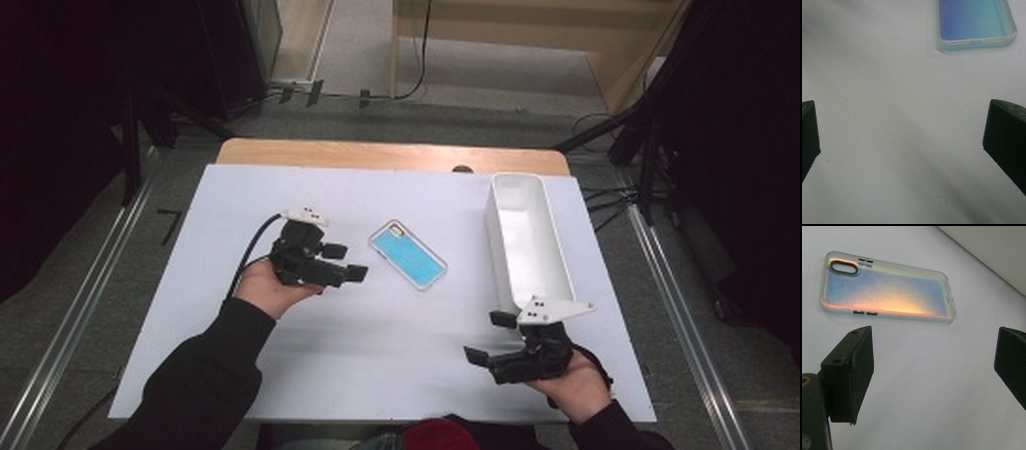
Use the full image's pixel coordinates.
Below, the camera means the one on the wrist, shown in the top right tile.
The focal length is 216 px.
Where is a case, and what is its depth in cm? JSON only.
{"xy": [976, 20], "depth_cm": 23.0}
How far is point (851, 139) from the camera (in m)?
0.184
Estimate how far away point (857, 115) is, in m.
0.196
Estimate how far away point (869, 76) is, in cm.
21.9
